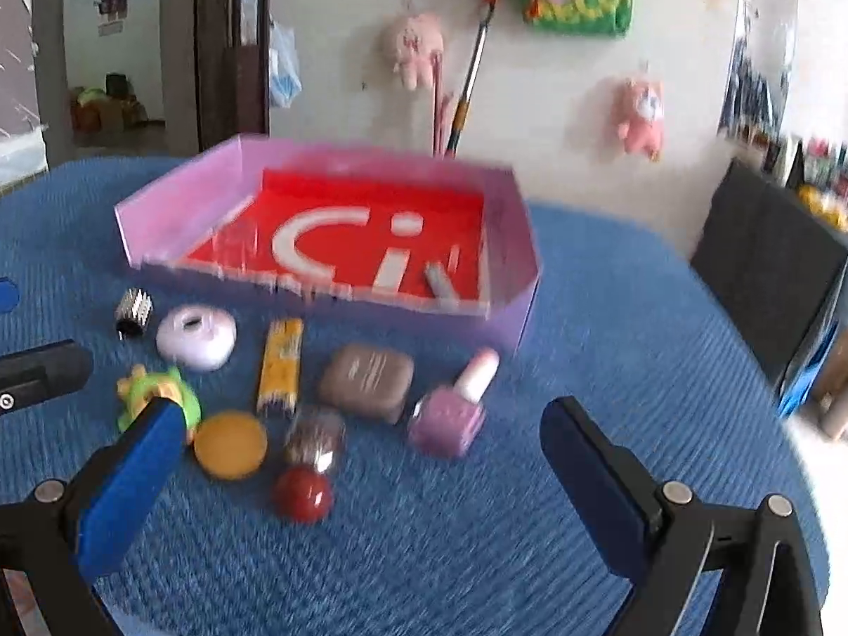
- If the photo were rotated 180 degrees, would the purple nail-polish bottle near <454, 405> be to the right or left of the spiky metal roller near <133, 313>?
= left
- After a horizontal mirror of the image, is the small metal clip near <439, 280> found to the right or left of the red ball near <302, 494>?
= left
- On which side should I place a label so it stays clear of the lilac round case near <197, 338>, left or right?
= right
- In a re-render with exponential distance fog, which would show stronger contrast, the orange disc near <228, 445> or the small metal clip near <439, 280>?
= the orange disc
- The purple nail-polish bottle near <454, 405> is not as close as the spiky metal roller near <133, 313> to which side edge of the photo, right or left?
= left
- With image x growing to the right, if the target is the small metal clip near <439, 280> and the gripper is at the red ball near <302, 494>, is the error (target x minus gripper x) negative or positive?
= positive
